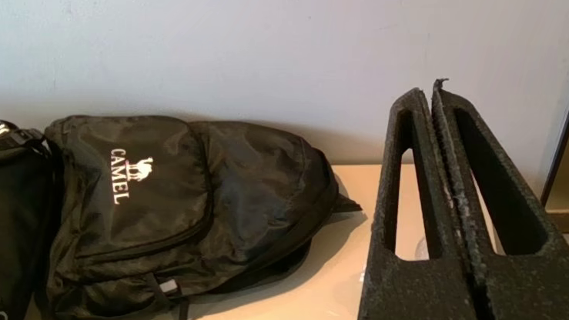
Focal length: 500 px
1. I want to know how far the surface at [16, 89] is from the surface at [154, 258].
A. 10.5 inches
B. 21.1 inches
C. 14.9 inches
C
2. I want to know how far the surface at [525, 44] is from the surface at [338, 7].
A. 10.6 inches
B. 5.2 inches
A
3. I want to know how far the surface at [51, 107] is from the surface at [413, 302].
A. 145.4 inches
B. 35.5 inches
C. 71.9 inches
B
